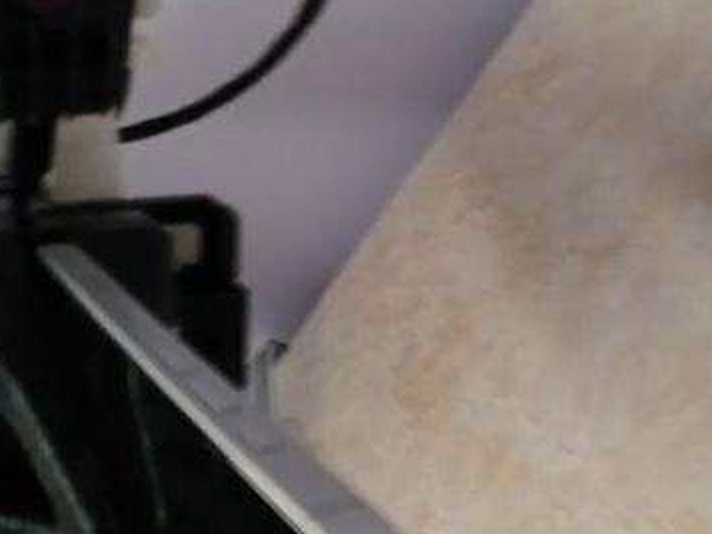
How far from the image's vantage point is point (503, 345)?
488mm

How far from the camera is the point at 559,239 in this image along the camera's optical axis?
492 millimetres

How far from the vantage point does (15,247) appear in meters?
0.20

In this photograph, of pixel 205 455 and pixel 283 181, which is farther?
pixel 283 181

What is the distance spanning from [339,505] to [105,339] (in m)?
0.07

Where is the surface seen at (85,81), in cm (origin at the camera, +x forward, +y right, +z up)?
(20.0, -5.4, 3.7)

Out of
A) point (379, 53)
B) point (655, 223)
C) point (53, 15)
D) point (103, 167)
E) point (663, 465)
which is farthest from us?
point (379, 53)

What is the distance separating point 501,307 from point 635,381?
133 millimetres

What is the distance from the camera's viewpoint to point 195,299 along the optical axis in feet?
0.80

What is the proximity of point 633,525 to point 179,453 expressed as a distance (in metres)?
0.26

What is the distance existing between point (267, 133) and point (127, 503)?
2.001ft

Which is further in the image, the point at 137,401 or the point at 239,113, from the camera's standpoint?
the point at 239,113

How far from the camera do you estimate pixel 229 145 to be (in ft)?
2.46

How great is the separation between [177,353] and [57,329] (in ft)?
0.18

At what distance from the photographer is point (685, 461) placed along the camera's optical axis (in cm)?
33.6

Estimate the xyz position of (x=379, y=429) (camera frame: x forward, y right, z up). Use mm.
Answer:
(568, 13, -91)

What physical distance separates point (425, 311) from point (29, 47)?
16.40 inches

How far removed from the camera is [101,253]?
0.21 meters

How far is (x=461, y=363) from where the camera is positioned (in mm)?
519

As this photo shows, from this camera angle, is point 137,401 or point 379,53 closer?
point 137,401

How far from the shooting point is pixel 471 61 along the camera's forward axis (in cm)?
73.6

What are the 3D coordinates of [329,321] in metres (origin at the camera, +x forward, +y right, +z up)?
(0.725, -0.019, -0.038)

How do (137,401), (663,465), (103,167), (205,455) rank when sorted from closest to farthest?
1. (205,455)
2. (137,401)
3. (103,167)
4. (663,465)
